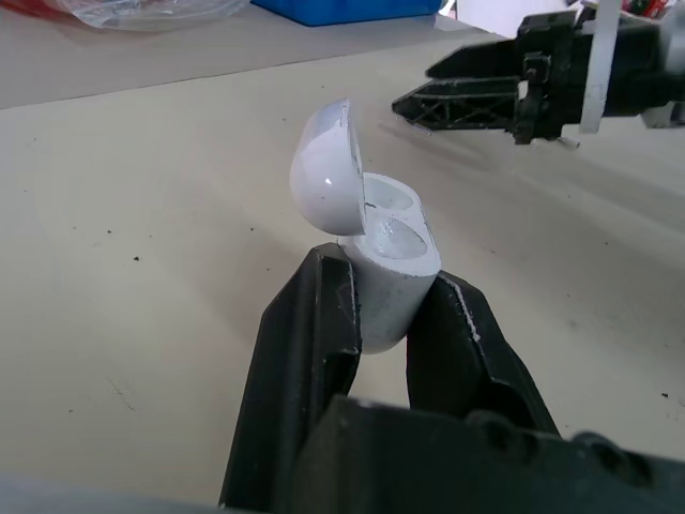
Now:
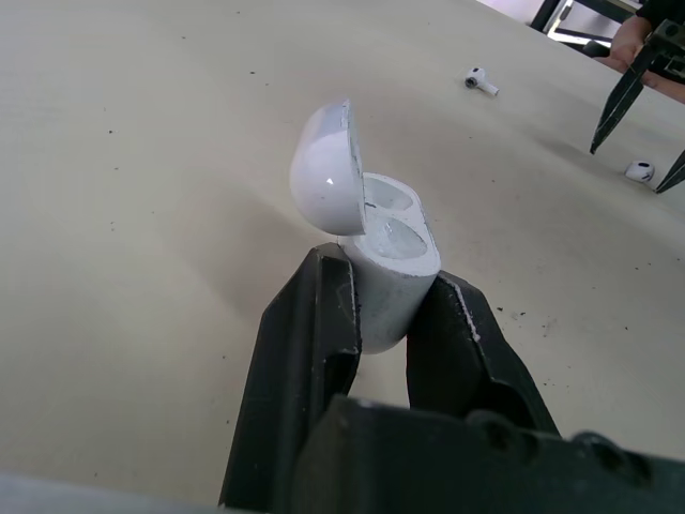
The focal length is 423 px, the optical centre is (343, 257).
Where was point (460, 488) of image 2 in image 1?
on the gripper
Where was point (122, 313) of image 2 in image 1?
hidden
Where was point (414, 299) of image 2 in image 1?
on the gripper
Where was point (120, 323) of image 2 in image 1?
hidden
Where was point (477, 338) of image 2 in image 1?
on the gripper
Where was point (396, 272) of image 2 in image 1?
moved
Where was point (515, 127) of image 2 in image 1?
[606, 179]
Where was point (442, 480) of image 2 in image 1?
on the gripper
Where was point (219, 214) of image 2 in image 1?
hidden
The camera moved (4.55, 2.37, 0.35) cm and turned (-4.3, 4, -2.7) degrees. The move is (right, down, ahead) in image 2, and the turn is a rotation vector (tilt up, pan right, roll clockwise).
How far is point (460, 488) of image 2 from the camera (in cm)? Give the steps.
Match in image 1: it moves with the camera, so can't triangulate
Estimated depth ≈ 4.3 cm
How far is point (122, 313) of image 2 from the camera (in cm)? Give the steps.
Match in image 1: hidden, so can't triangulate
Estimated depth ≈ 11.2 cm
